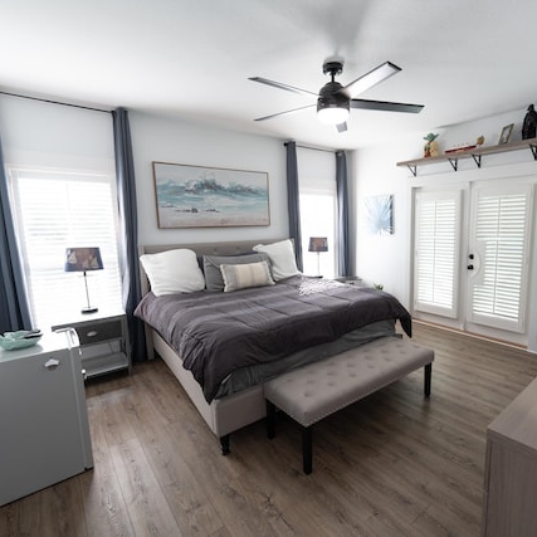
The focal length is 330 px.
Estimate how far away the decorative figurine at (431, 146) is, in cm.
418.6
